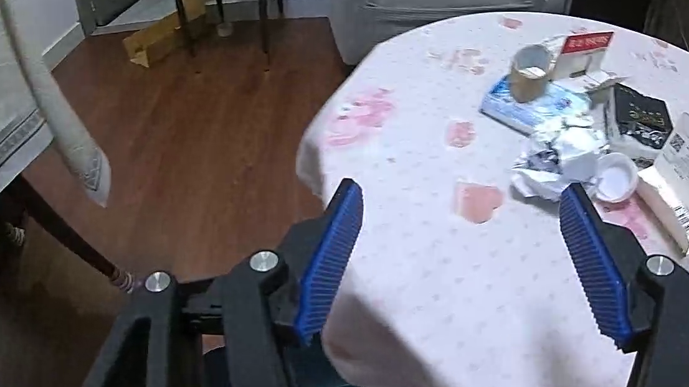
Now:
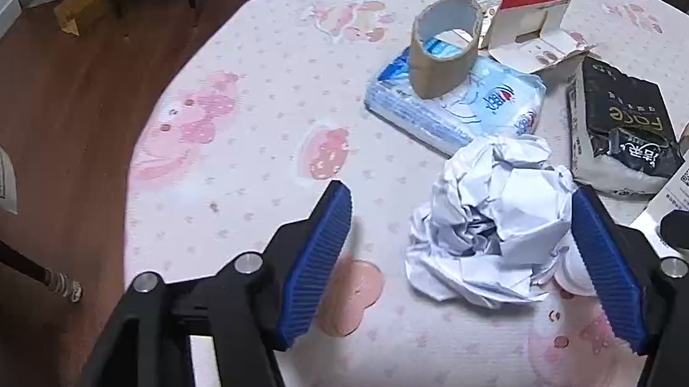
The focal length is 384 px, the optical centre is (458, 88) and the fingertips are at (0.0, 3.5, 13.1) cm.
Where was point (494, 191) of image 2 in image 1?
[559, 138]
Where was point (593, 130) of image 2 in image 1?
[619, 122]
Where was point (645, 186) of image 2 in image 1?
[652, 155]
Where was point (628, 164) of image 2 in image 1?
[641, 141]
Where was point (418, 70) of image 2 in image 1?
[517, 85]
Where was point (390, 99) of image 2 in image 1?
[498, 104]
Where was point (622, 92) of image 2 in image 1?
[639, 104]
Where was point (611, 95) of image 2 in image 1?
[631, 105]
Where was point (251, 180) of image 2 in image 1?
[415, 147]
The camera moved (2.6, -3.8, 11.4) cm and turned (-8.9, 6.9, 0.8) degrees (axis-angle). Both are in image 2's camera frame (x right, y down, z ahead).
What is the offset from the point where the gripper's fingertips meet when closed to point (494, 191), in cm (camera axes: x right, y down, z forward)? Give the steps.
In image 1: (559, 138)
Lens distortion: small
With the camera's turn undone = (559, 138) rotated by (8.9, -6.9, -0.8) degrees = (510, 76)
Parallax in y = 76 - 191 = -115 px
Pixels from centre = 76 - 88 = -12 px
Depth = (focal length * move down - pixels from centre * move ahead) / parallax = (384 * (-3.8) - (-12) * 11.4) / (-115) = (-1459.2 - (-136.8)) / (-115) = -1322.4 / (-115) = 11.5 cm
Right of the camera = (x - centre x) * depth / focal length = (494 - 458) * 11.5 / 384 = 1.1 cm
Down from the camera = (y - centre y) * depth / focal length = (191 - 88) * 11.5 / 384 = 3.1 cm
Offset = (right, down, depth) - fingertips = (1.1, 3.1, 11.5) - (0.0, 3.5, 13.1) = (1.1, -0.4, -1.6) cm
If I closed now, would that point be between the fingertips? yes
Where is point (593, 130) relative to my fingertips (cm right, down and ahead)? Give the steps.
In image 1: (619, 122)
Lens distortion: small
With the camera's turn undone = (619, 122) rotated by (8.9, -6.9, -0.8) degrees = (567, 60)
Parallax in y = 60 - 130 = -70 px
Pixels from centre = 60 - 88 = -28 px
Depth = (focal length * move down - pixels from centre * move ahead) / parallax = (384 * (-3.8) - (-28) * 11.4) / (-70) = (-1459.2 - (-319.2)) / (-70) = -1140 / (-70) = 16.3 cm
Right of the camera ≈ 6.0 cm
Down from the camera ≈ 1.9 cm
Offset = (right, down, depth) - fingertips = (6.0, 1.9, 16.3) - (0.0, 3.5, 13.1) = (6.0, -1.6, 3.2) cm
If I closed now, would that point be between the fingertips? no
